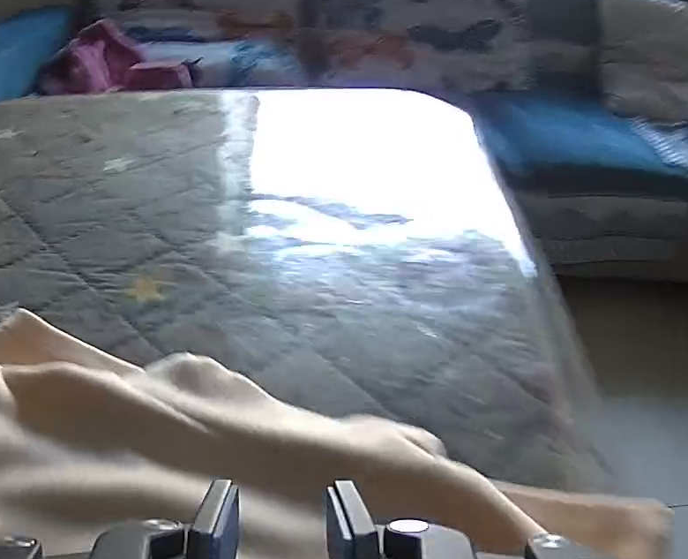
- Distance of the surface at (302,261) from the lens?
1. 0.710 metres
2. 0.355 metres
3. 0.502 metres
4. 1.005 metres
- 2. 0.355 metres
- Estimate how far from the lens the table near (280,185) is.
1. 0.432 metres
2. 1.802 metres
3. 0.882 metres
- 1. 0.432 metres
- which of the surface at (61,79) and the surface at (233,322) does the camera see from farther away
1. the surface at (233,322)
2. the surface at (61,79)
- 2. the surface at (61,79)
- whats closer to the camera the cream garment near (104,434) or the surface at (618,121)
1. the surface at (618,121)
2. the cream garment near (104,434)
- 2. the cream garment near (104,434)
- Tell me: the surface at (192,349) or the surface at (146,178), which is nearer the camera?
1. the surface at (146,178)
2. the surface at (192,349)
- 2. the surface at (192,349)
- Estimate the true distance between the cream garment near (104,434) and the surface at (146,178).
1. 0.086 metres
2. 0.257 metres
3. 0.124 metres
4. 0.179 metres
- 2. 0.257 metres
